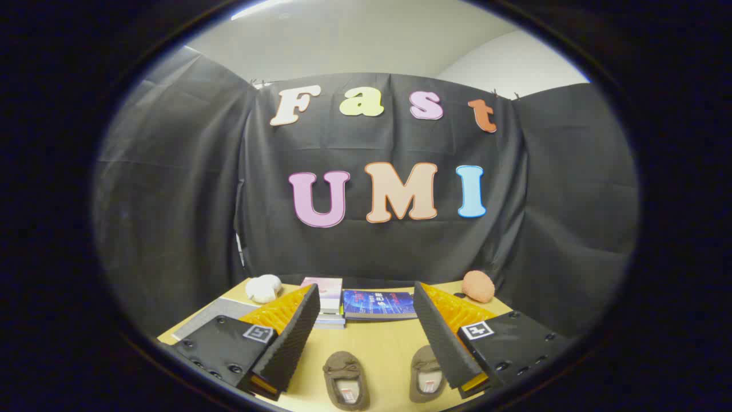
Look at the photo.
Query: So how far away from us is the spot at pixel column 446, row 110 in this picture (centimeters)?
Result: 84.3 cm.
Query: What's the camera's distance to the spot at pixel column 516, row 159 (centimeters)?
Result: 84.1 cm.
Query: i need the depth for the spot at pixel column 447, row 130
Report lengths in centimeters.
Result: 85.7 cm.
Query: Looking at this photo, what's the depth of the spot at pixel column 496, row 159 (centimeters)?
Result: 88.1 cm.
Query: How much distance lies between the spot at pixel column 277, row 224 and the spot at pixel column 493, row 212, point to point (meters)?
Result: 1.174 m.
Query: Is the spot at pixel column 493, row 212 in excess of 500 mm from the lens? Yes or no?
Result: Yes.
